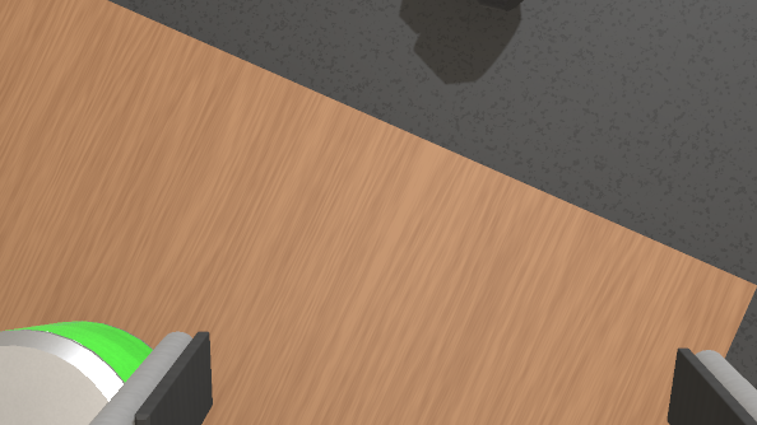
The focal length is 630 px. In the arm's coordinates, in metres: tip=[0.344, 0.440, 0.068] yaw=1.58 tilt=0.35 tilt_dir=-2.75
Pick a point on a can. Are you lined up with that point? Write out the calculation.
Can: pixel (64, 401)
Where the gripper would land: (465, 319)
Error right in the image ≈ -0.110 m
Error up in the image ≈ -0.025 m
Image right, in the arm's axes = (cos(yaw), sin(yaw)) = (cos(1.58), sin(1.58)) = (-0.009, 1.000)
Image up, in the arm's axes = (-sin(yaw), cos(yaw)) = (-1.000, -0.009)
Move = error right × image right + error up × image up = -0.110 × (-0.009, 1.000) + (-0.025) × (-1.000, -0.009) = (0.026, -0.110) m
New position = tip + move = (0.344, 0.440) + (0.026, -0.110) = (0.370, 0.330) m
Length of the move = √(0.026² + (-0.110)²) = 0.113 m
Lined up (within 0.02 m)? 0.113 ≥ 0.02, so no
